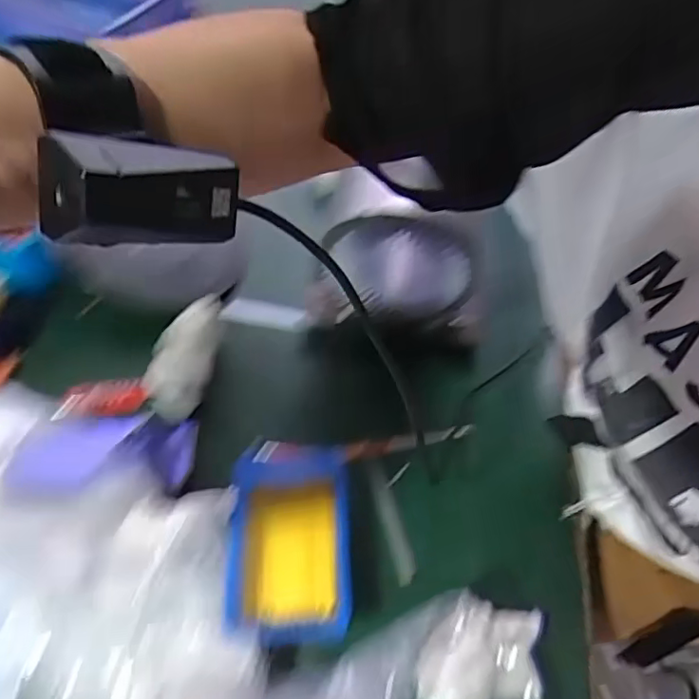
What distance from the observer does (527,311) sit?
0.75 m

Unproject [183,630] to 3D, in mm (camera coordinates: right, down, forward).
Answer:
(-127, 214, 433)

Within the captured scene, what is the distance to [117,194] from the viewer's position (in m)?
0.18

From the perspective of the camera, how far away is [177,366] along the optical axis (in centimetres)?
59.0

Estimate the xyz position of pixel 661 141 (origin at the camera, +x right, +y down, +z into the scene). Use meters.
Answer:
(0.117, -0.078, 0.213)

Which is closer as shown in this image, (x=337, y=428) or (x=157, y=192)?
(x=157, y=192)

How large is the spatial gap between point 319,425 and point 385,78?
0.39 meters

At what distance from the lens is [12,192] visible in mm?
189

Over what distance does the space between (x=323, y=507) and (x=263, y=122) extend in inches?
13.91

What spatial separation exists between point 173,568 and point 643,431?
1.207 feet

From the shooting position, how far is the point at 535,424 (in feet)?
1.98

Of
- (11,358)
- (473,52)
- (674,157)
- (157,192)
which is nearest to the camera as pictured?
(157,192)

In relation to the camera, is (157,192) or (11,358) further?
(11,358)

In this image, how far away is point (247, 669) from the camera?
41.8 centimetres

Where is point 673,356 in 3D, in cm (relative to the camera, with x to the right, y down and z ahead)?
(13.8, 0.3, 24.1)

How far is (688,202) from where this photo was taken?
0.718 feet

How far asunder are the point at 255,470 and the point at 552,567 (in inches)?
12.05

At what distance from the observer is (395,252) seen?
539 mm

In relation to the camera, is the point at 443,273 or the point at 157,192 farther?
the point at 443,273

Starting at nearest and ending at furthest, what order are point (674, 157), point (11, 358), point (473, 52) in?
point (674, 157) < point (473, 52) < point (11, 358)

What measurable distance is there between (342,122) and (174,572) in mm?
367

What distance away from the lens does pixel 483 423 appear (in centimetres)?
59.6

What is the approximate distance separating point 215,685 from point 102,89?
39.0 cm
